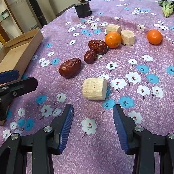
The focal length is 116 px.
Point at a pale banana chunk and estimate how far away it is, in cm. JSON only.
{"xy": [94, 89], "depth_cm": 15.8}
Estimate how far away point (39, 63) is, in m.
0.28
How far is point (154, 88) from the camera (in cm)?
16.4
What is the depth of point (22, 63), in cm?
24.8
